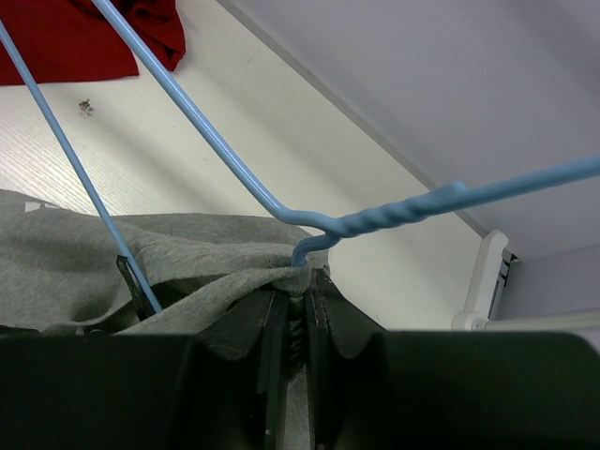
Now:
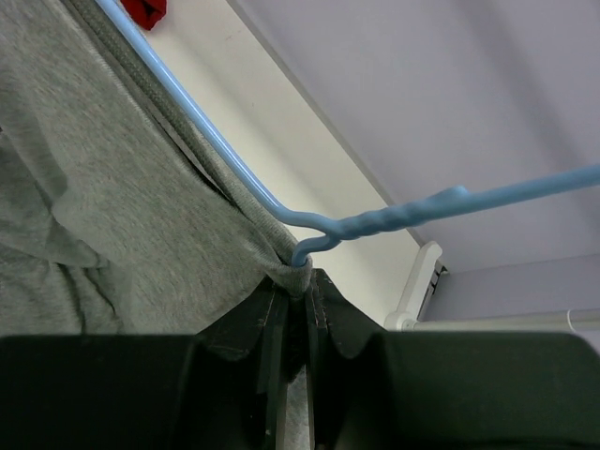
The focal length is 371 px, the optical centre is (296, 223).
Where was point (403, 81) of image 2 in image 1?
[435, 67]
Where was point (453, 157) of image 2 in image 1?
[504, 139]
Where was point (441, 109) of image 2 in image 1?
[481, 89]
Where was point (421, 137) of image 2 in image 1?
[464, 122]
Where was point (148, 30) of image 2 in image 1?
[172, 71]
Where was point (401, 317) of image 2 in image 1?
[470, 317]
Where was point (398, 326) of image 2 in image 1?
[467, 327]
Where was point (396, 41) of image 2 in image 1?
[420, 28]
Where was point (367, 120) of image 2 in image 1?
[403, 114]
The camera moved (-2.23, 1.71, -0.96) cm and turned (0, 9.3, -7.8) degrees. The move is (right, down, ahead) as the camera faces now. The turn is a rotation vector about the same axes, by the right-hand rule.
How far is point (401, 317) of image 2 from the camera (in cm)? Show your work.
In image 1: (470, 317)
Lens distortion: small
Without the rotation = (470, 317) rotated by (0, -9.3, 7.8) degrees = (388, 329)
Disparity in x = 388 - 401 = -13 px
Pixels from centre = 388 - 296 = 92 px
Depth = (focal length × move right - pixels from centre × move ahead) / disparity = (371 × (-2.23) - 92 × (-0.96)) / (-13) = (-827.33 - (-88.32)) / (-13) = -739.01 / (-13) = 56.8 cm
